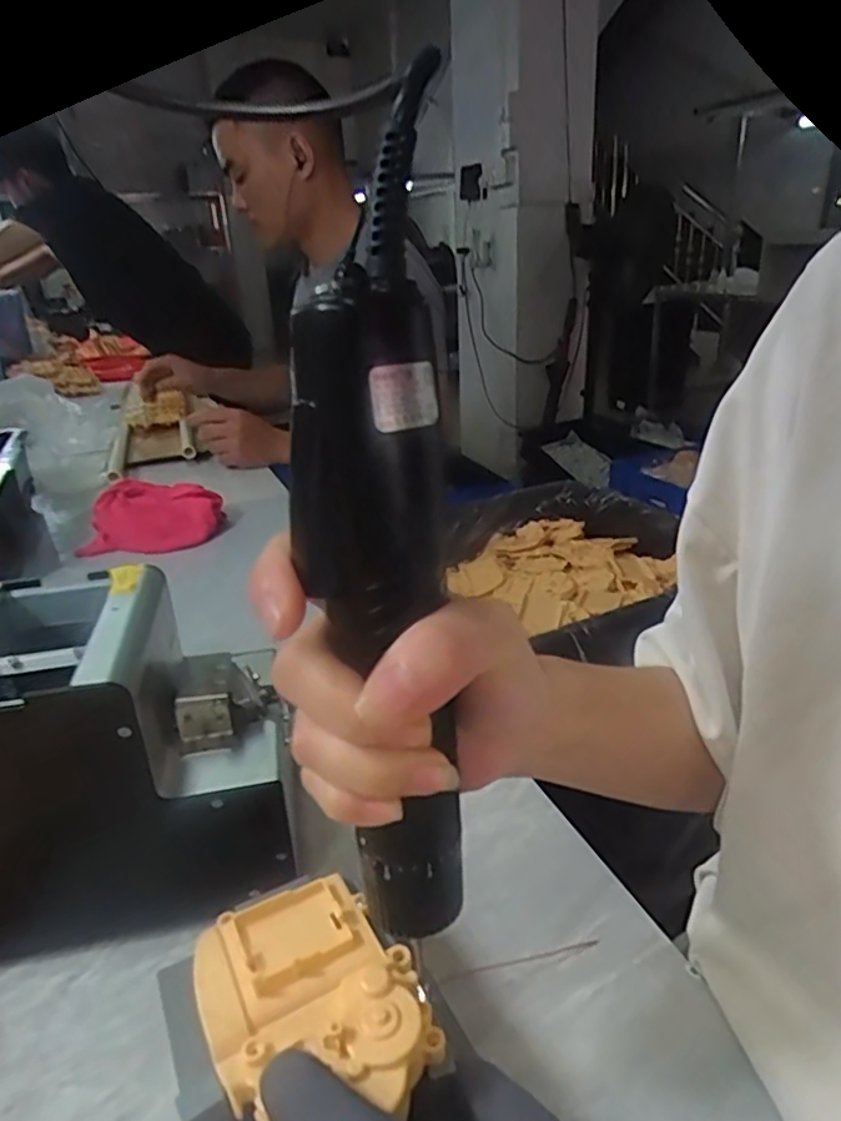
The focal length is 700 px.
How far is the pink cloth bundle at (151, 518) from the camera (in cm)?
82.7
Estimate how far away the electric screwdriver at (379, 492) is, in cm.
20.3
